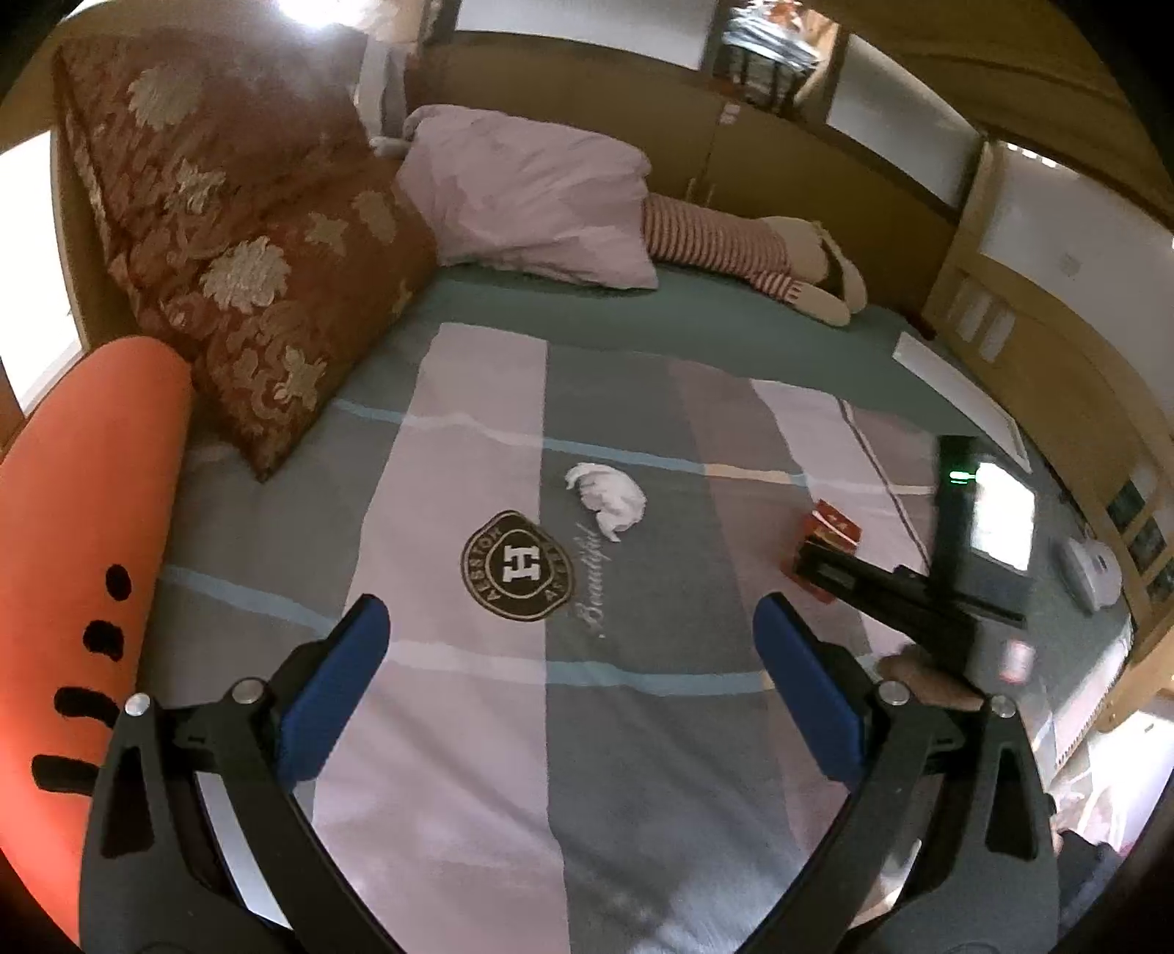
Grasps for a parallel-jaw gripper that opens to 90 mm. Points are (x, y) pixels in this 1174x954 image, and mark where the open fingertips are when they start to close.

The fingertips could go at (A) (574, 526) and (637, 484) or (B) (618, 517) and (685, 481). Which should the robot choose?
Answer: A

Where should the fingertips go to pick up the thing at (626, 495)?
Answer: [[575, 531], [649, 489]]

